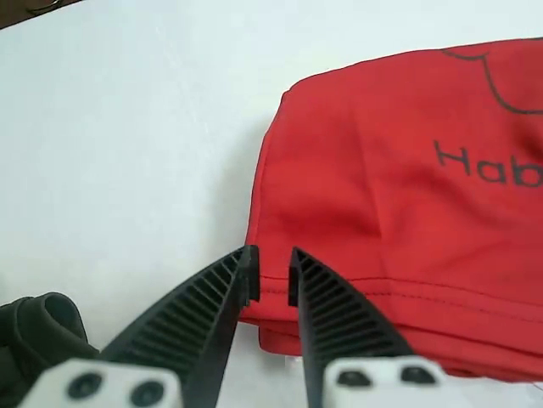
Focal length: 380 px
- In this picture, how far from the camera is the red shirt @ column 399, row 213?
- 16.3cm
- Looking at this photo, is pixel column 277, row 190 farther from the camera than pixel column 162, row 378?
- yes
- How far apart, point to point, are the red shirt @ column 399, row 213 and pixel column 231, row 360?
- 11.5cm
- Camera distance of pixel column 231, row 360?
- 20.0cm
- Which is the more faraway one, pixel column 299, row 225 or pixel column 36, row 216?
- pixel column 36, row 216
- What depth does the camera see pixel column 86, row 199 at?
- 24.9cm
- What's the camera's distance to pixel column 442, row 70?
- 18.7cm
